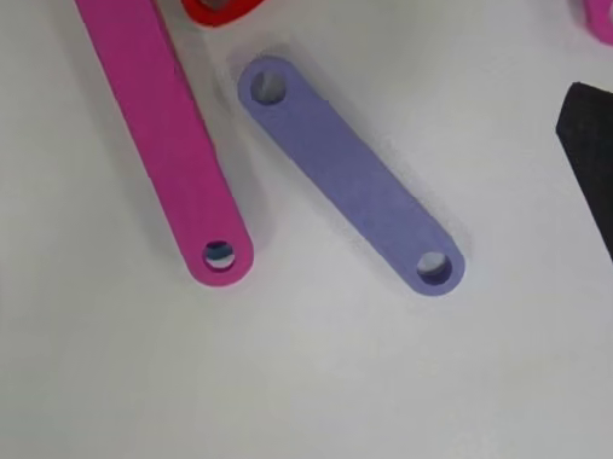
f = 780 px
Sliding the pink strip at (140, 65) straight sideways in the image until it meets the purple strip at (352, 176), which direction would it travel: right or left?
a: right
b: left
a
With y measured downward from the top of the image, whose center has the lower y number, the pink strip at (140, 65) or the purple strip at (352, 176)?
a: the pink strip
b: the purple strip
a
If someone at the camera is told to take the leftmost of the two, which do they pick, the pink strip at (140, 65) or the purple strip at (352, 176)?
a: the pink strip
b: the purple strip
a
